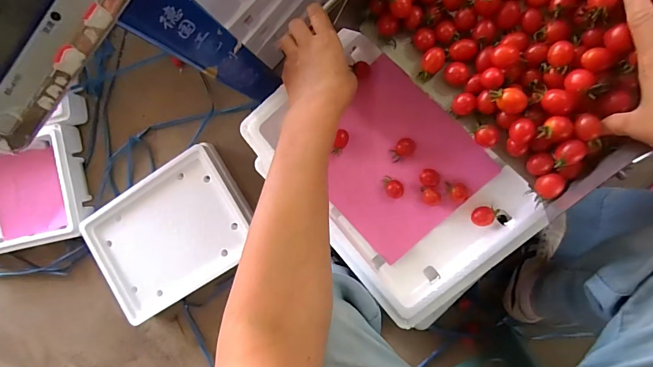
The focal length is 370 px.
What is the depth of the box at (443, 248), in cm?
49.1
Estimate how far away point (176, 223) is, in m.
0.796
